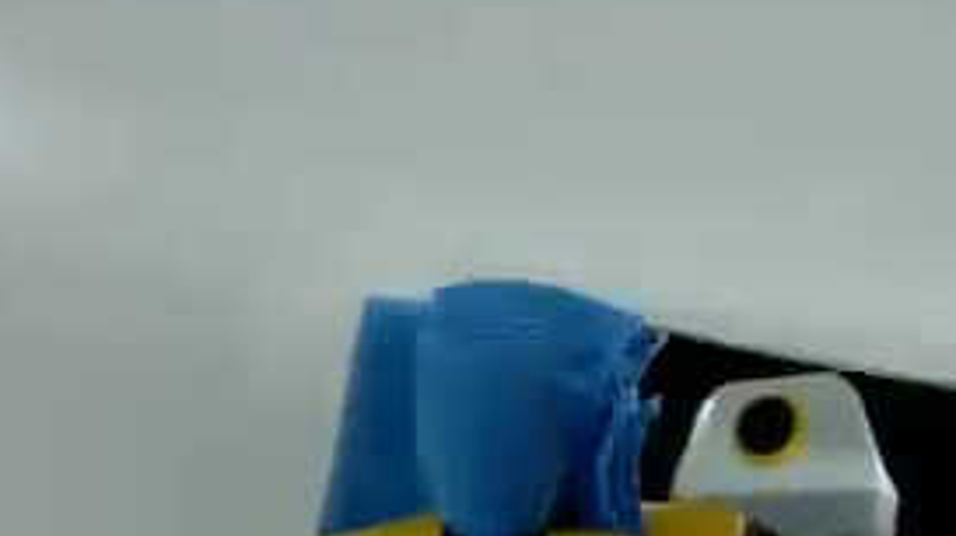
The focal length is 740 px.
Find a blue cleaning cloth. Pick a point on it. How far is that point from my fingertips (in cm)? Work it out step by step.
Where the fingertips would meet: at (521, 490), depth ≈ 12.8 cm
Blue cleaning cloth: at (499, 418), depth ≈ 10.5 cm
Ahead = object depth - fingertip depth = 10.5 - 12.8 = -2.3 cm
Right of the fingertips ≈ -0.6 cm
Down from the fingertips ≈ -2.2 cm
Distance = √(ahead² + right² + down²) = √((-2.3)² + (-0.6)² + (-2.2)²) = 3.2 cm
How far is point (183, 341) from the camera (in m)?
0.181
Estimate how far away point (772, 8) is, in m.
0.147
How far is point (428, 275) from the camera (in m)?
0.160
